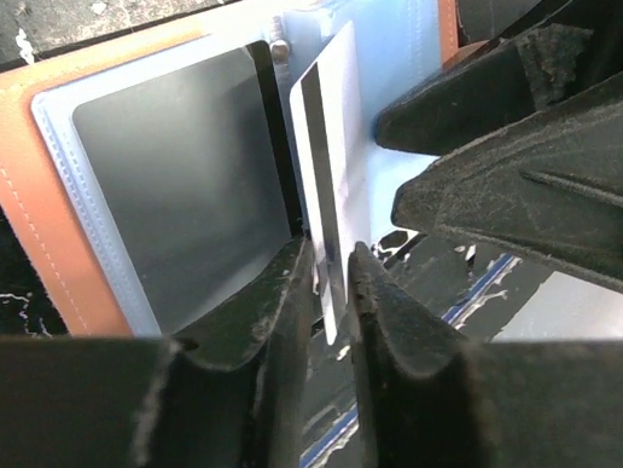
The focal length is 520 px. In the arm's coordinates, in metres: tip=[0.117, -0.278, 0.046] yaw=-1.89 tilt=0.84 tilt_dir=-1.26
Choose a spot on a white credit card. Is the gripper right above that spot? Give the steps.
White credit card: pixel (331, 155)
Where the gripper would land: (276, 216)
Gap right in the picture: about 0.010 m
Gap up in the picture: about 0.022 m
Picture right, in the arm's axes = (cos(yaw), sin(yaw)) = (cos(-1.89), sin(-1.89)) = (-0.314, -0.949)
Picture up, in the arm's axes = (-sin(yaw), cos(yaw)) = (0.949, -0.314)
Move = gap right * picture right + gap up * picture up = 0.010 * (-0.314, -0.949) + 0.022 * (0.949, -0.314) = (0.018, -0.016) m
New position = tip + move = (0.117, -0.278) + (0.018, -0.016) = (0.135, -0.294) m
Distance to move = sqrt(0.018^2 + (-0.016)^2) = 0.024 m
Lined up (within 0.02 m)? 0.024 >= 0.02, so no
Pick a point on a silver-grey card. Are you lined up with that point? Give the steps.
Silver-grey card: pixel (172, 179)
Where the gripper would land: (276, 216)
Gap right in the picture: about -0.033 m
Gap up in the picture: about 0.023 m
Picture right, in the arm's axes = (cos(yaw), sin(yaw)) = (cos(-1.89), sin(-1.89)) = (-0.314, -0.949)
Picture up, in the arm's axes = (-sin(yaw), cos(yaw)) = (0.949, -0.314)
Move = gap right * picture right + gap up * picture up = -0.033 * (-0.314, -0.949) + 0.023 * (0.949, -0.314) = (0.032, 0.024) m
New position = tip + move = (0.117, -0.278) + (0.032, 0.024) = (0.149, -0.254) m
Distance to move = sqrt(0.032^2 + 0.024^2) = 0.040 m
Lined up (within 0.02 m)? 0.040 >= 0.02, so no
